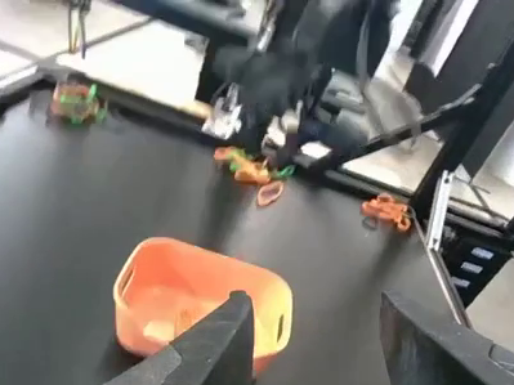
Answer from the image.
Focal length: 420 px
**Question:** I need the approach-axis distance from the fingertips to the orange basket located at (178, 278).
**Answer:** 11.4 inches

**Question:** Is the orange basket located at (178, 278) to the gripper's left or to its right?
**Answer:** Left

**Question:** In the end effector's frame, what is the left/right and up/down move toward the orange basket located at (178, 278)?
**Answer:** 4.6 inches to the left; 5.2 inches down

